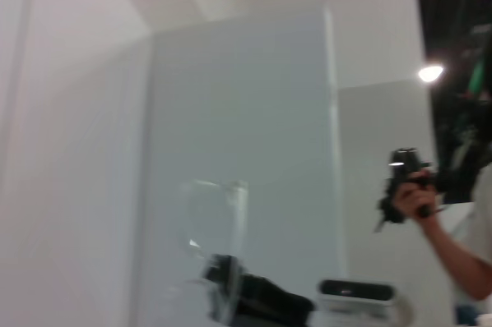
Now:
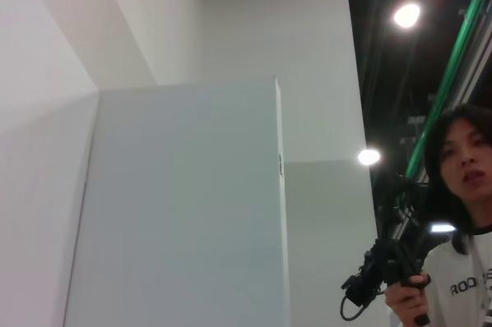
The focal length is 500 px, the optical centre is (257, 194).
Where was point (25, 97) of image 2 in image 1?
[86, 47]
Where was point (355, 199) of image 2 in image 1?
[413, 121]
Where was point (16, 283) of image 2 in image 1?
[99, 220]
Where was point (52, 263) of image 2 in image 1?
[127, 201]
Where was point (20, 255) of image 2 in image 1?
[100, 195]
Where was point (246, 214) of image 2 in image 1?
[301, 146]
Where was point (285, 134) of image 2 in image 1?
[339, 58]
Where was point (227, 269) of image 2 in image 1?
[285, 199]
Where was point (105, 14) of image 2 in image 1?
out of view
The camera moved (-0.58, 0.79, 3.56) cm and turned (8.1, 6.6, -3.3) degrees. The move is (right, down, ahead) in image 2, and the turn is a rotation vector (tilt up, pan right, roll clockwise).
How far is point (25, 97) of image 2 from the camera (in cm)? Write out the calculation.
In image 1: (86, 47)
Lens distortion: small
Corrected for the turn = (86, 47) rotated by (-8.1, -6.6, 3.3) degrees = (33, 105)
Parallax in x = 33 − 25 = 8 px, too small to triangulate
Depth by eye ≈ 76.9 cm
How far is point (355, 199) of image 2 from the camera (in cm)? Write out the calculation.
In image 1: (413, 121)
Lens distortion: small
Corrected for the turn = (413, 121) rotated by (-8.1, -6.6, 3.3) degrees = (352, 200)
Parallax in x = 352 − 355 = -3 px, too small to triangulate
Depth by eye ≈ 194.0 cm
